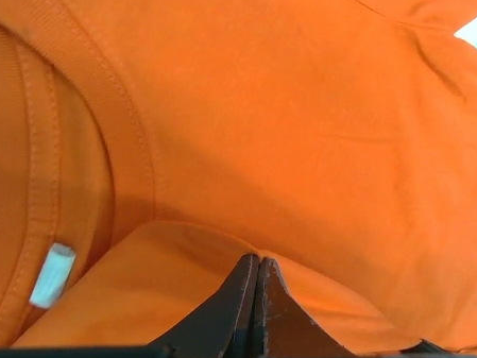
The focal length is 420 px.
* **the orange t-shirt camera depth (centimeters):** 19.6
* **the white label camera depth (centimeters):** 16.9
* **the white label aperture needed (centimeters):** 1.0
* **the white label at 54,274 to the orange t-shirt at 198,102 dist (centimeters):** 9.7
